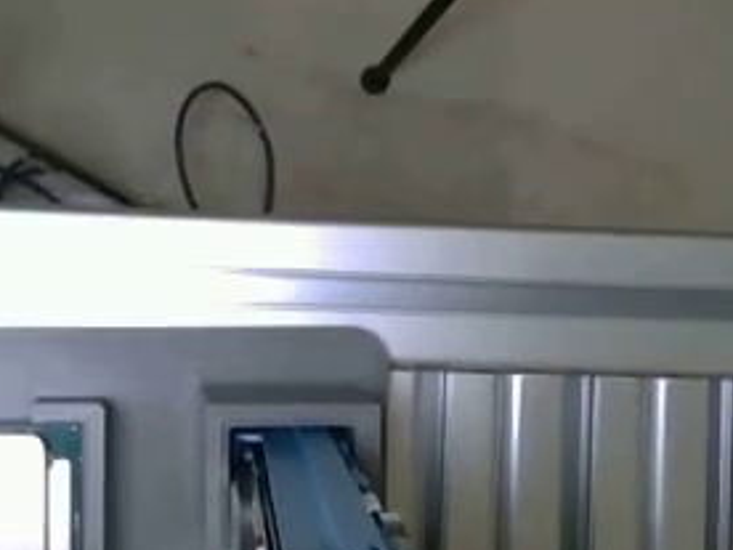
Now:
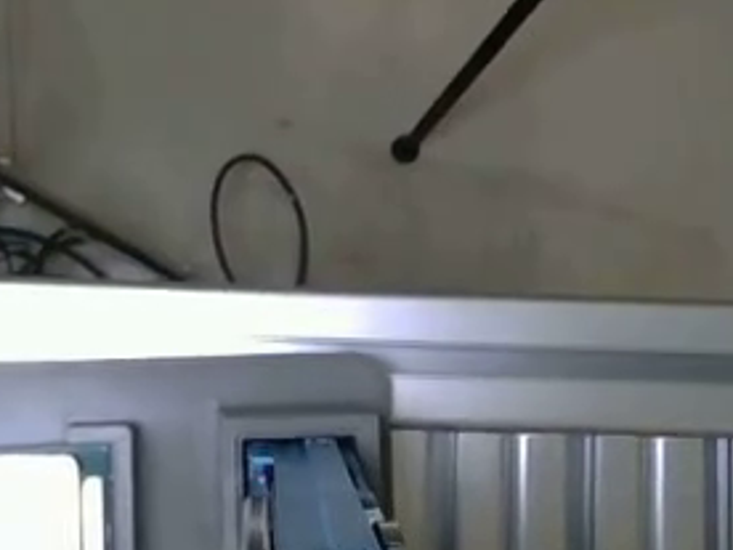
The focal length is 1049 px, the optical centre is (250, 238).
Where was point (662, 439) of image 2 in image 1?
[664, 381]
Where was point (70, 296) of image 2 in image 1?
[23, 226]
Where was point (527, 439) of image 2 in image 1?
[521, 380]
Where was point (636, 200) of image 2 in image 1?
[607, 133]
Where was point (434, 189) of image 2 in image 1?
[405, 121]
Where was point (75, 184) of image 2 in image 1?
[34, 112]
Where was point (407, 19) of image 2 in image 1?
out of view
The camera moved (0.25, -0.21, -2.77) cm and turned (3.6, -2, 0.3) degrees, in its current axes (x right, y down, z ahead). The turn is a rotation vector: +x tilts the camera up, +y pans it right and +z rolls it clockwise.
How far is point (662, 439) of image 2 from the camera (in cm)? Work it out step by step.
In image 1: (664, 381)
Lens distortion: small
Without the rotation = (664, 381) rotated by (-3.6, 2, -0.3) degrees = (713, 449)
Shift in x = 713 − 662 = 51 px
Pixels from centre = 713 − 250 = 463 px
Depth = (focal length × move right − pixels from centre × move ahead) / shift = (1049 × 0.25 − 463 × (-2.77)) / 51 = (262.25 − (-1282.51)) / 51 = 1544.76 / 51 = 30.3 cm
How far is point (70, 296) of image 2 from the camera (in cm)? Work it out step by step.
In image 1: (23, 226)
Lens distortion: small
Without the rotation = (23, 226) rotated by (-3.6, 2, -0.3) degrees = (61, 293)
Shift in x = 61 − 70 = -9 px, too small to triangulate
Depth by eye ≈ 29.7 cm
